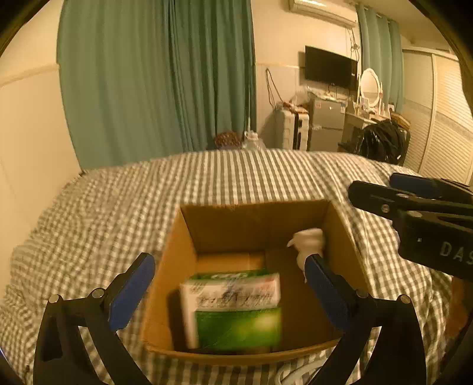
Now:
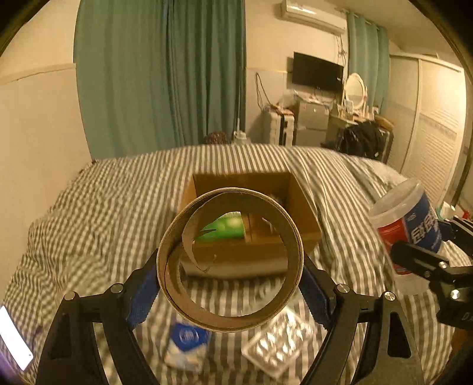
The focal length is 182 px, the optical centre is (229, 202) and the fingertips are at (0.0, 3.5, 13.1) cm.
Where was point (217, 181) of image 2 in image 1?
[217, 213]
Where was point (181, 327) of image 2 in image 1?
out of view
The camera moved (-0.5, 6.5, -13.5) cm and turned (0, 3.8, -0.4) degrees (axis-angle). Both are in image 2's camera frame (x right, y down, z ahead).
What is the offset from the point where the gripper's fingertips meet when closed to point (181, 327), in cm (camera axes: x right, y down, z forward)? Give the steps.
Match in image 1: out of view, so can't triangulate
Depth ≈ 20.8 cm
Right of the camera ≈ -6.8 cm
Down from the camera ≈ 17.7 cm
From the fingertips = (right, down, depth) − fingertips = (-6.8, 17.7, 20.8) − (0.0, 3.5, 13.1) = (-6.8, 14.2, 7.7) cm
Between the fingers? no
